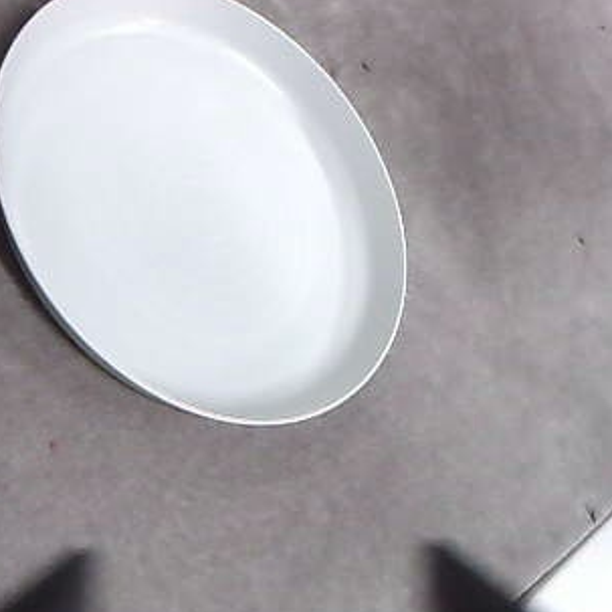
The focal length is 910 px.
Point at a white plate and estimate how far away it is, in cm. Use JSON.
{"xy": [196, 198], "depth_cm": 36.5}
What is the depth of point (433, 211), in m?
0.457
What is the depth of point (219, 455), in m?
0.339
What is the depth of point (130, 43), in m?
0.366
